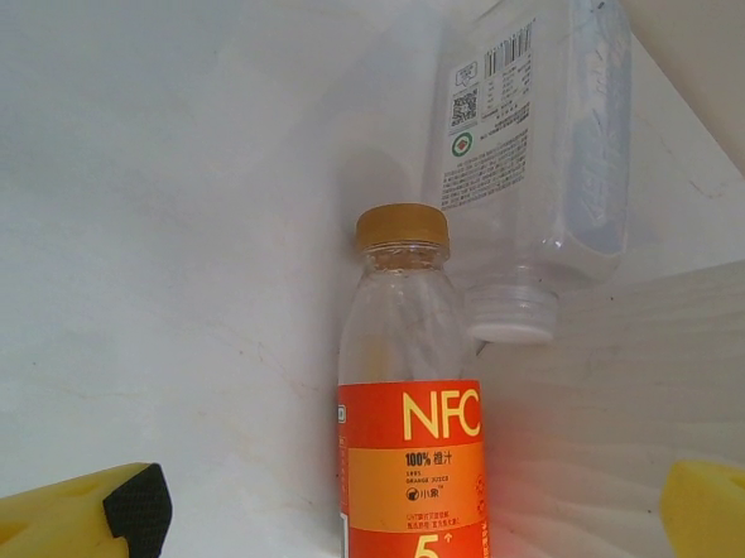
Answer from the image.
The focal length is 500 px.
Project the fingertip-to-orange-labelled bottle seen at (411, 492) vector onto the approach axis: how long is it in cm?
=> Approximately 5.5 cm
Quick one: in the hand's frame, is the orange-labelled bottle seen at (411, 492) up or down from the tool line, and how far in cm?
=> Down 6.0 cm
